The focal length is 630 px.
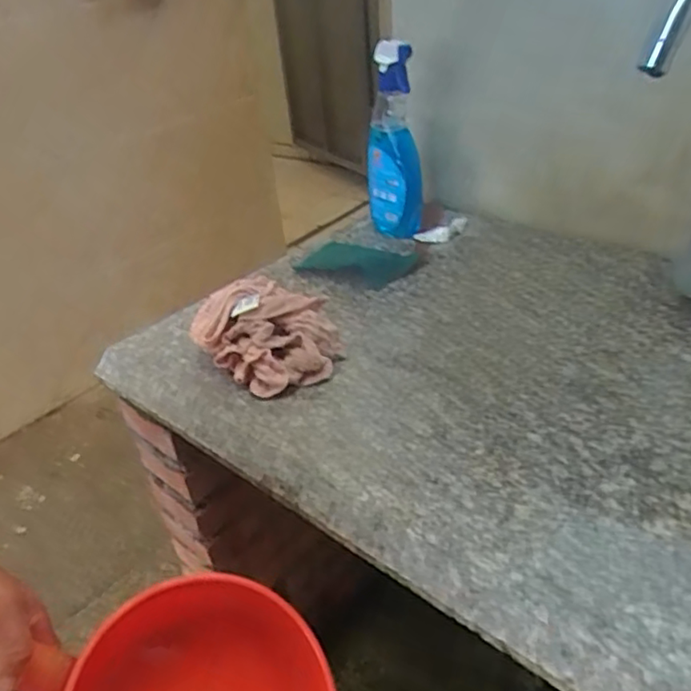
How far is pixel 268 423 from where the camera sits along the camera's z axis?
0.55 metres

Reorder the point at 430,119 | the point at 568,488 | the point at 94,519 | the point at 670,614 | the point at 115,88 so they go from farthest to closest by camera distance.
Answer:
the point at 115,88
the point at 94,519
the point at 430,119
the point at 568,488
the point at 670,614

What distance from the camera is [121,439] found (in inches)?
58.44

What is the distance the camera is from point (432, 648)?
1.01 m

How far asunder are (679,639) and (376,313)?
0.42m

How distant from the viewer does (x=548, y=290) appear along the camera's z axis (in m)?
0.73

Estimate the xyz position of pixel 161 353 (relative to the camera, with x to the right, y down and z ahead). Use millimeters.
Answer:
(-195, 8, 663)

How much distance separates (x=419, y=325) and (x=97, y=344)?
122.2 cm

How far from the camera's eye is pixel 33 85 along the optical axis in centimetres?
140.6

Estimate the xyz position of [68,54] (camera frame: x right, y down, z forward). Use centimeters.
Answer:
(-64.4, -67.6, 143.8)

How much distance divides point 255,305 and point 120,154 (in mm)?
1213

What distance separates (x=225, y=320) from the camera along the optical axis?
1.922 ft

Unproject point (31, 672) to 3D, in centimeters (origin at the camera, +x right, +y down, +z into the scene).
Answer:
(-20.5, 21.4, 41.0)

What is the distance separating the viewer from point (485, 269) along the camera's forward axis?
776 millimetres

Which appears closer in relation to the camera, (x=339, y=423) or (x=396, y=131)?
(x=339, y=423)

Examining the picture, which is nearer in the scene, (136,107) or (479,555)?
(479,555)

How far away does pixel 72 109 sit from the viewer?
1478mm

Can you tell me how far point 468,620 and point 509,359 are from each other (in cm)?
27.3

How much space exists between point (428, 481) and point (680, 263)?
438 mm

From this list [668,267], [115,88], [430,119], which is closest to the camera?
[668,267]

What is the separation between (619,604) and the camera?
39.1cm

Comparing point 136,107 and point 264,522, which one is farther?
point 136,107

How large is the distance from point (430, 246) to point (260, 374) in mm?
371
